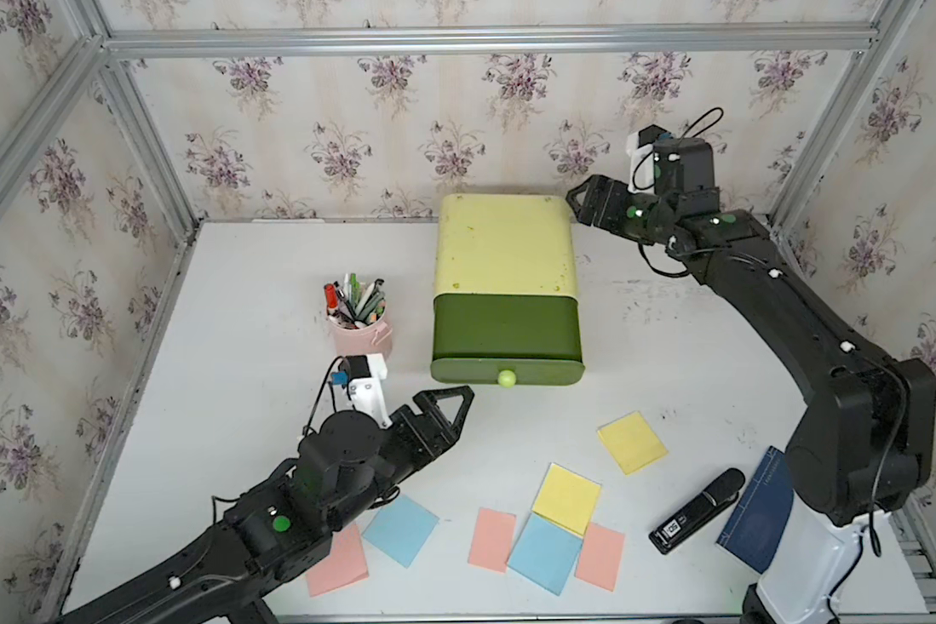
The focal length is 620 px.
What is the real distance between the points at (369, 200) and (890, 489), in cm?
95.7
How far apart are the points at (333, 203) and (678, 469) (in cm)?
78.3
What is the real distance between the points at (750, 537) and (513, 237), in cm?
52.0
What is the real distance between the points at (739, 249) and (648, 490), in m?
0.431
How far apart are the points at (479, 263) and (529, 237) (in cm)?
8.4
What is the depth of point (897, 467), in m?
0.507
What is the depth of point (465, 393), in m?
0.713
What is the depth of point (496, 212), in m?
0.926
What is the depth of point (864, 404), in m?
0.477
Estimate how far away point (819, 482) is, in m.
0.514
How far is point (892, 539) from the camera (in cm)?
85.4
